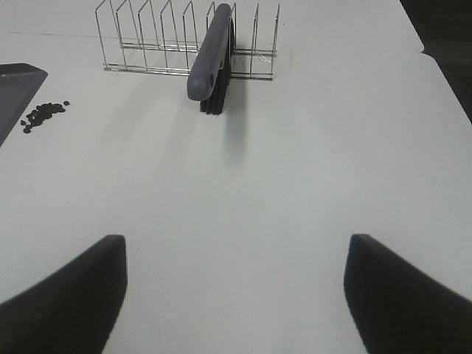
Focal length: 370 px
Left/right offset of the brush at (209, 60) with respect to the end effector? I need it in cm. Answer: Just about 2.5 cm left.
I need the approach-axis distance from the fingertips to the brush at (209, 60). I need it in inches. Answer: The brush at (209, 60): 14.4 in.
